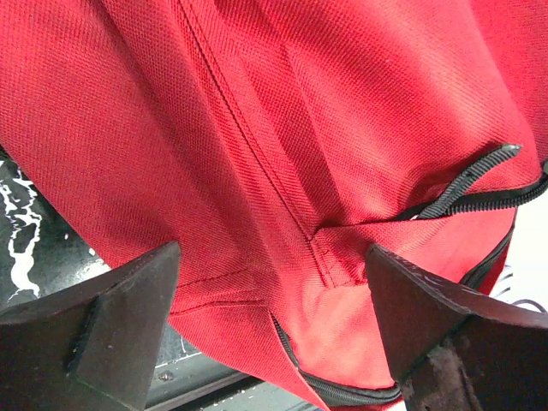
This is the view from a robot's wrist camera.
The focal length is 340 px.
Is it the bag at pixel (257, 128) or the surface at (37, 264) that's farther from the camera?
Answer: the surface at (37, 264)
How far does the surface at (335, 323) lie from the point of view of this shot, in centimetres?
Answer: roughly 19 cm
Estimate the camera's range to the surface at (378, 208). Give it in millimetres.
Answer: roughly 146 mm
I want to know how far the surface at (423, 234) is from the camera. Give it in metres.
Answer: roughly 0.15 m
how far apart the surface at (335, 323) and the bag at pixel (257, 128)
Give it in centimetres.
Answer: roughly 12 cm
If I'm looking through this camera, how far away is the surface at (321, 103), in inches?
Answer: roughly 5 in
